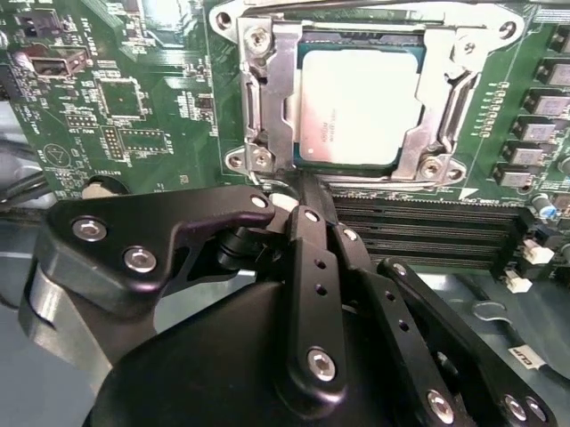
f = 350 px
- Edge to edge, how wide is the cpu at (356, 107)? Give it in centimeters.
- Around 4.4 cm
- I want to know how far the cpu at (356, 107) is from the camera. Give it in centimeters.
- Around 12.9 cm
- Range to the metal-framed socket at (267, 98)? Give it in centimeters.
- Around 13.1 cm
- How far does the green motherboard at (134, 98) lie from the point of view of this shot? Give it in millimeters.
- Around 143 mm
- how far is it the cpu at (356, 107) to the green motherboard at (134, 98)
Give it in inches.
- Around 3.5 in
